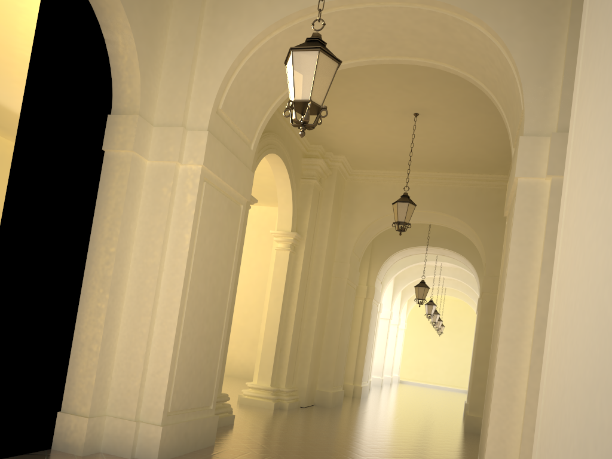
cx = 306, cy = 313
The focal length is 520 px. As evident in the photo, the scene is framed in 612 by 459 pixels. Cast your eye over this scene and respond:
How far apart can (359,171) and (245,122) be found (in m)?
7.71

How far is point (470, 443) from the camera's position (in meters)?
11.3

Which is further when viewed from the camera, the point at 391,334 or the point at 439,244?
the point at 391,334

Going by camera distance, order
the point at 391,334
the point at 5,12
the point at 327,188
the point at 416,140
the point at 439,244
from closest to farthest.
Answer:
1. the point at 5,12
2. the point at 416,140
3. the point at 327,188
4. the point at 439,244
5. the point at 391,334

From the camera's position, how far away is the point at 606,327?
129 cm

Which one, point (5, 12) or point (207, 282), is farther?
point (5, 12)

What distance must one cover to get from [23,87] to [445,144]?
1004 centimetres

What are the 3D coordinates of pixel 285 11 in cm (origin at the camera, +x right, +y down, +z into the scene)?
(-24, -359, 624)

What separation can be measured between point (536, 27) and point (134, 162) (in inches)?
183

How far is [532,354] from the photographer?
16.4 ft

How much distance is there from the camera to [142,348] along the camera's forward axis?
6.23 m

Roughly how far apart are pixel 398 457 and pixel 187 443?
360 cm

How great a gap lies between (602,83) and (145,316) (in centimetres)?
545

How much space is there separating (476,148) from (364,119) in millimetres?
2746

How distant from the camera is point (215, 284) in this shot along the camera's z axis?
7.06m

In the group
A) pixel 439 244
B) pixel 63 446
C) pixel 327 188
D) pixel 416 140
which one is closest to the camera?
pixel 63 446

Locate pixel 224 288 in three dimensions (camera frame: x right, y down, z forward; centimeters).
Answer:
(-114, -34, 733)

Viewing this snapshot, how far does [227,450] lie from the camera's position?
727 centimetres

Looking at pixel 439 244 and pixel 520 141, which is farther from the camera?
pixel 439 244

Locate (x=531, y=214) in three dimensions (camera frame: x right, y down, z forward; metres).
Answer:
(2.25, -0.99, 5.23)

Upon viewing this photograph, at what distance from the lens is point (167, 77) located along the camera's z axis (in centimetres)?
651

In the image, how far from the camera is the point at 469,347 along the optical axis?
127 ft

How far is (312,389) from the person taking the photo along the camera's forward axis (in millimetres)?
13976
